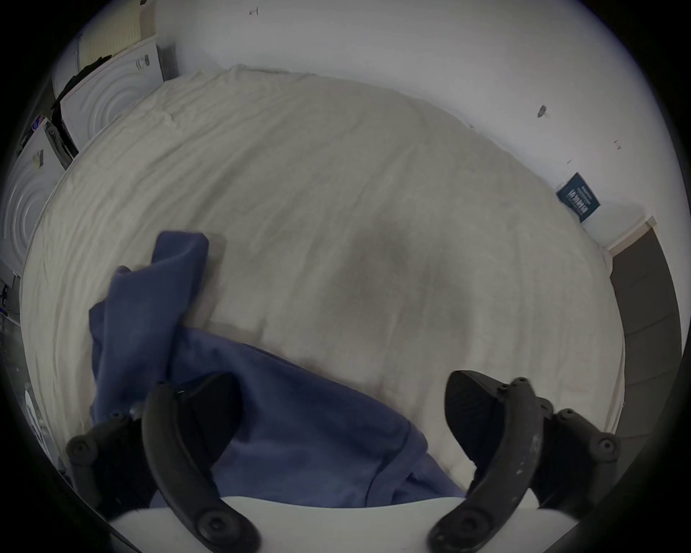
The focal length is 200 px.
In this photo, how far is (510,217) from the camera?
214mm

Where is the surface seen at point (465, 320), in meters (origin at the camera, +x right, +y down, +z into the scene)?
(0.094, 0.034, 0.141)

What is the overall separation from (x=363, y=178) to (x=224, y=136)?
0.637ft

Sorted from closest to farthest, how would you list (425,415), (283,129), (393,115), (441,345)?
(425,415) → (441,345) → (283,129) → (393,115)

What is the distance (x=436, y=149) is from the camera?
0.248 meters

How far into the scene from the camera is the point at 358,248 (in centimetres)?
15.1

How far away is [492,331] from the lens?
14.1 cm

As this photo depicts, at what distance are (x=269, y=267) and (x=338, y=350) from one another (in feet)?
0.236

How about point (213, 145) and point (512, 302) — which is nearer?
point (512, 302)

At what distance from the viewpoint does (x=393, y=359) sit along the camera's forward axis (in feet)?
0.403

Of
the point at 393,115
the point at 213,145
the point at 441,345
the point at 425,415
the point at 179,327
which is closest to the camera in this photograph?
the point at 179,327

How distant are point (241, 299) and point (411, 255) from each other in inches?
5.10

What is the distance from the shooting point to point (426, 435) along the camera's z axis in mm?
104

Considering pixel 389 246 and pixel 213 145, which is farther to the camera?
pixel 213 145

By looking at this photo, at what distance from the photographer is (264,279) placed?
131 mm

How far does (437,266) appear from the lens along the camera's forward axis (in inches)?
6.15

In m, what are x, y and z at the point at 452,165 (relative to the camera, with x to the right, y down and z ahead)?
(0.149, -0.156, 0.234)

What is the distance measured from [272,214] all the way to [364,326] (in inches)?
4.36

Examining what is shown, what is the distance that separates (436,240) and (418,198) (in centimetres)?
5.0

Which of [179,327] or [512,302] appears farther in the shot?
[512,302]

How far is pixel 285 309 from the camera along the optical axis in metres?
0.126

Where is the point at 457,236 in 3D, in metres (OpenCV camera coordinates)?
(0.108, -0.039, 0.175)

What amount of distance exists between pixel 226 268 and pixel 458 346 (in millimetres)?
178
